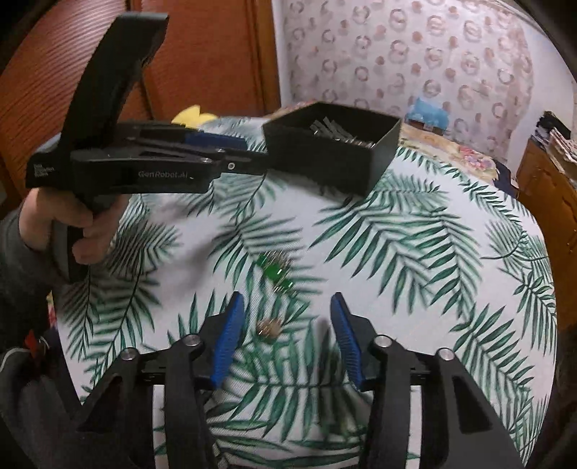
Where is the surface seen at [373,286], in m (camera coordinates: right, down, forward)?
(0.062, 0.030, 0.148)

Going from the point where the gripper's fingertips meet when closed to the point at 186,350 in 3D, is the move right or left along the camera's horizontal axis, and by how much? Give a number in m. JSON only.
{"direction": "left", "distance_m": 0.038}

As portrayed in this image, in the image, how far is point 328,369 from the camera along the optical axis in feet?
0.379

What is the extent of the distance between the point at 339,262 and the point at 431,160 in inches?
9.49

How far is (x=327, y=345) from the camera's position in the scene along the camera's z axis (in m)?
0.125

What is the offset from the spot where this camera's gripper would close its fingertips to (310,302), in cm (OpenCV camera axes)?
(1.5, 0.3, 1.7)

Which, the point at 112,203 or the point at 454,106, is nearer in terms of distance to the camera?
the point at 112,203

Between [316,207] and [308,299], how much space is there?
95 mm

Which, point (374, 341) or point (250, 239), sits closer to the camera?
point (374, 341)

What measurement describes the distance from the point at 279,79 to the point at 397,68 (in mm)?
1230

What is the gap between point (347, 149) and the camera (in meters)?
0.182

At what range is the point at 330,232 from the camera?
0.609 feet

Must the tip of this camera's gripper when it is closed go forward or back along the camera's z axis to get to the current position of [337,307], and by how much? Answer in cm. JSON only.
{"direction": "back", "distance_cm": 2.3}

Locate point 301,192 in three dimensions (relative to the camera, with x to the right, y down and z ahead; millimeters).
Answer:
(14, -53, 226)

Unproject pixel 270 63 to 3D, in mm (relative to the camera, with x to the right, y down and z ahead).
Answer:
(-166, -1801, 1677)

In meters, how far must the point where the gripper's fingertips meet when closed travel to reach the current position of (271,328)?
0.020

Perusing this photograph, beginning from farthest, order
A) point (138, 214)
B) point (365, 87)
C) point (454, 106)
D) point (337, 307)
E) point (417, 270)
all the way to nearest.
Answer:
1. point (365, 87)
2. point (454, 106)
3. point (138, 214)
4. point (417, 270)
5. point (337, 307)

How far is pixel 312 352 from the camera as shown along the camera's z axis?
124 mm

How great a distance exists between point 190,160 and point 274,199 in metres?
0.124

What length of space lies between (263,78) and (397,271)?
148.0cm

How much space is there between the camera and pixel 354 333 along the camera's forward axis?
0.277ft

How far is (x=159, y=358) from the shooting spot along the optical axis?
0.069 m

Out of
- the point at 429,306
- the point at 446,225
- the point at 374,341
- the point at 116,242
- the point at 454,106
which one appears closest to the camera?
the point at 374,341

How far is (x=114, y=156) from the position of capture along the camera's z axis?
79 mm

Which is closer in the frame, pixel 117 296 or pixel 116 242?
pixel 117 296

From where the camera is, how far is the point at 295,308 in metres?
0.145

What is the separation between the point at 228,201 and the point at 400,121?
23.1cm
